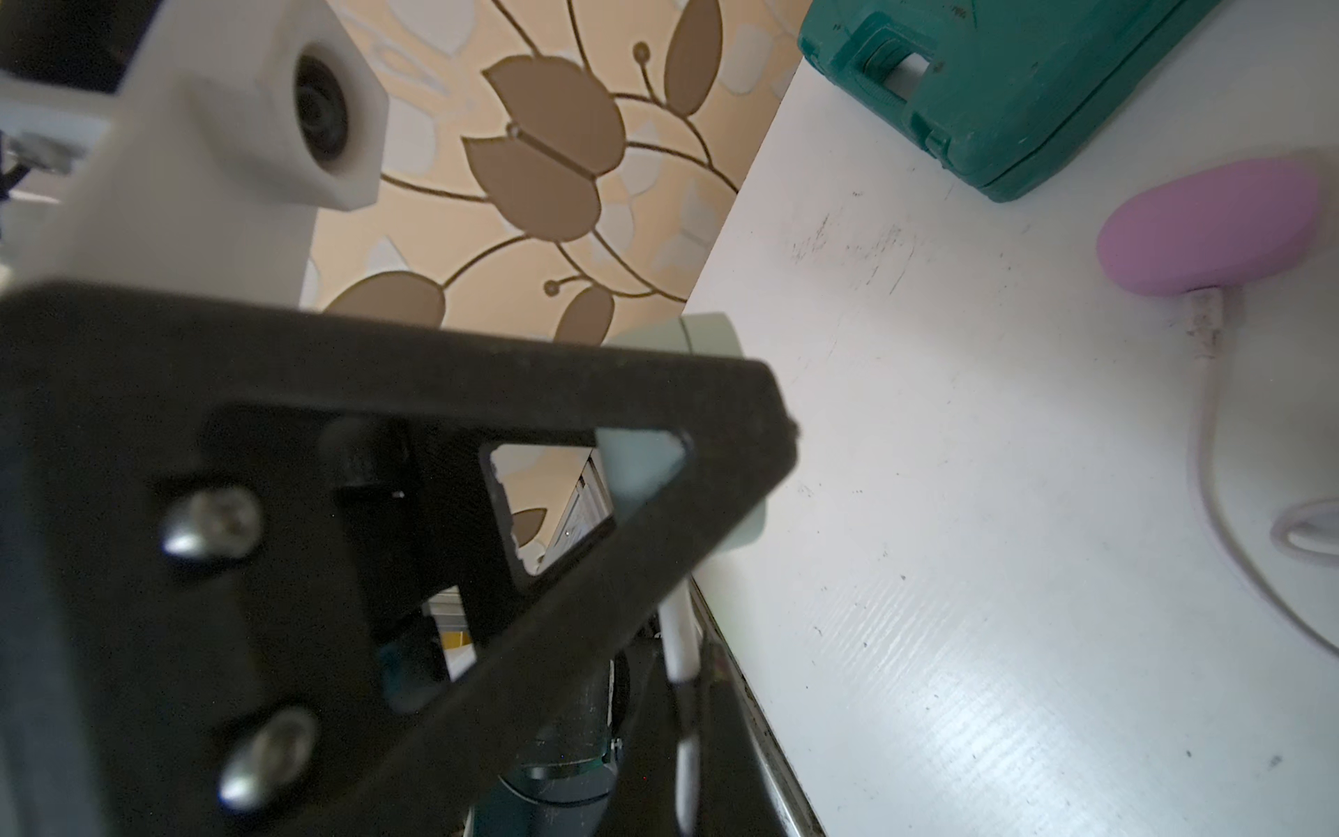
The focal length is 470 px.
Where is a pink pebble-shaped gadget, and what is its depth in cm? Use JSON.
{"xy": [1220, 228], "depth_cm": 17.7}
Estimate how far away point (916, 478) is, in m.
0.264
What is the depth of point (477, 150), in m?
0.428
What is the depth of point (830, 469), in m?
0.311
